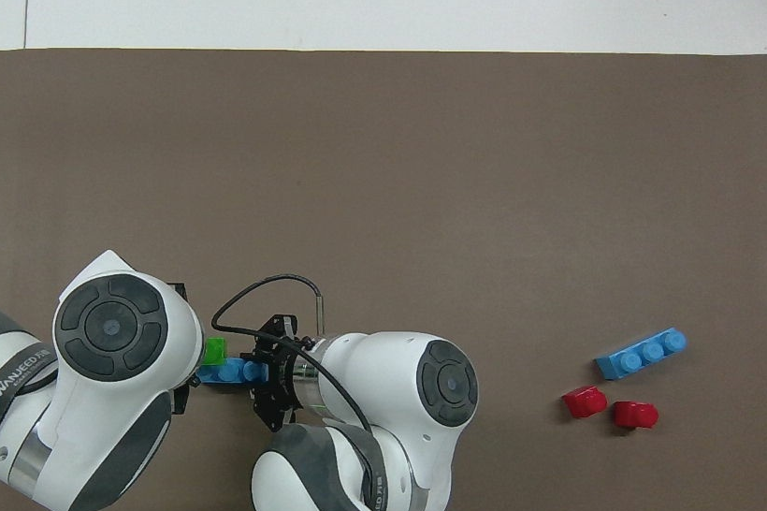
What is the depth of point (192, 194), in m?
0.88
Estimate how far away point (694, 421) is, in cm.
84.5
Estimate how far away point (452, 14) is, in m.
0.91
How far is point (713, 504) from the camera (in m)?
0.83
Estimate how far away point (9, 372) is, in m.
0.42
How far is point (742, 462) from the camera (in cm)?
84.0
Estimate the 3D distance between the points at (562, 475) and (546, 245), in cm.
30.7
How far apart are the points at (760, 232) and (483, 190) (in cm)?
38.4
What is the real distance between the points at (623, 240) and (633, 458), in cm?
29.1
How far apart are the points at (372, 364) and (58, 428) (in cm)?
25.7
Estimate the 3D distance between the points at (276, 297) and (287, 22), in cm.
39.4
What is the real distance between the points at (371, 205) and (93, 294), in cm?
55.1
